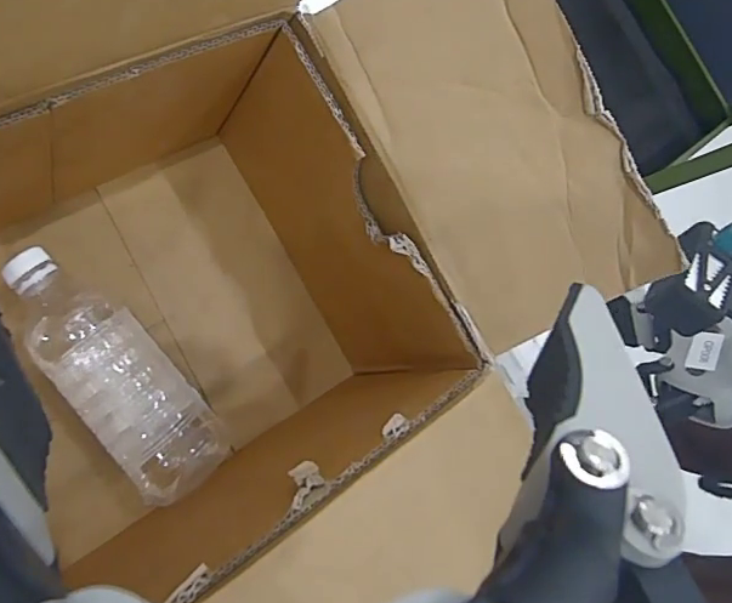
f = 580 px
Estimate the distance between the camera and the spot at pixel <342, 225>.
15.1 in
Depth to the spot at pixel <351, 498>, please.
11.4 in
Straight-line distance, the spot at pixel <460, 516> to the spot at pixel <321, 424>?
4.5 in
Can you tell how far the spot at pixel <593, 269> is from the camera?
13.7 in
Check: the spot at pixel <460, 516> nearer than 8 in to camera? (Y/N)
N
